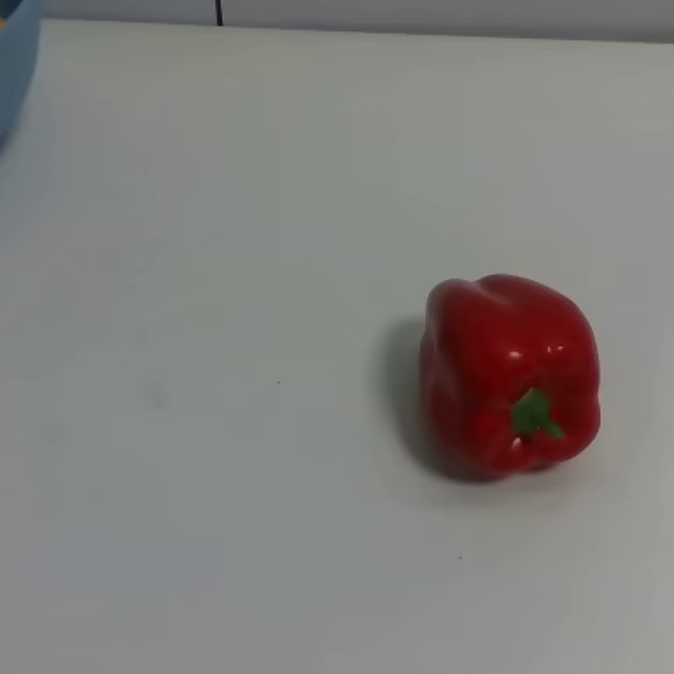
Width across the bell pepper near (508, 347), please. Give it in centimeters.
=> 7 centimeters
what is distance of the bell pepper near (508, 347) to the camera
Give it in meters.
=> 0.42 meters
